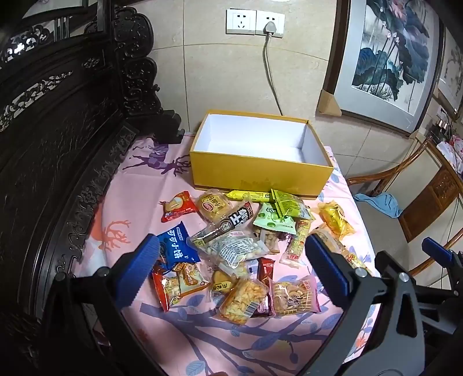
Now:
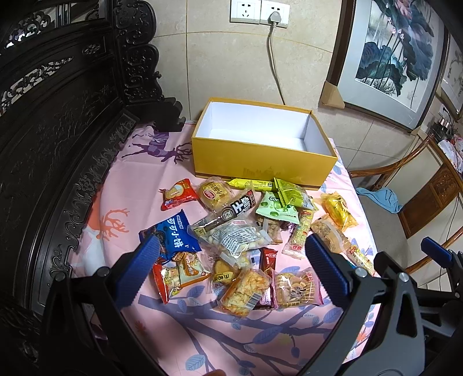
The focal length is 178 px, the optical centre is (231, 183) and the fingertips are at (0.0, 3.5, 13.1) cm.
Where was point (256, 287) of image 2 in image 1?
[253, 296]
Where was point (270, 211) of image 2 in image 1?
[267, 222]
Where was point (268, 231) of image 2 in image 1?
[265, 242]
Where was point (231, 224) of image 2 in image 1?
[229, 235]
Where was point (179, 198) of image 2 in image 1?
[179, 211]
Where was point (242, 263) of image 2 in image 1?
[239, 272]
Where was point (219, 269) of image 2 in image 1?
[217, 278]
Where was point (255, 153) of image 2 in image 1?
[252, 165]
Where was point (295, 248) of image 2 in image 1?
[292, 257]
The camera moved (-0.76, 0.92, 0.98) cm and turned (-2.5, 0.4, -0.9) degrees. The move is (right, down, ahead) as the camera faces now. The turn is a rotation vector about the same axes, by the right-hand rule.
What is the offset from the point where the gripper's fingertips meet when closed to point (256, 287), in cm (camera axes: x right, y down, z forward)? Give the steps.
Match in image 1: (253, 296)
Lens distortion: too large to triangulate
Depth ≈ 24.1 cm
Right of the camera ≈ 4.0 cm
Down from the camera ≈ 16.2 cm
Offset = (right, down, depth) - fingertips = (4.0, 16.2, 24.1) - (0.0, 3.5, 13.1) = (4.0, 12.7, 11.0) cm
Would the fingertips close on that exact spot? no
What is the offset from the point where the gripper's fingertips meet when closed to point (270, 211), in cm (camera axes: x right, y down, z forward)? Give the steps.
Match in image 1: (267, 222)
Lens distortion: small
With the camera's turn undone = (267, 222) rotated by (2.5, -0.4, 0.9) degrees = (265, 214)
Disparity in x = 265 - 270 = -5 px, too small to triangulate
Depth ≈ 34.4 cm
Right of the camera ≈ 7.8 cm
Down from the camera ≈ 5.4 cm
Offset = (right, down, depth) - fingertips = (7.8, 5.4, 34.4) - (0.0, 3.5, 13.1) = (7.8, 1.9, 21.3) cm
Would the fingertips close on that exact spot? no
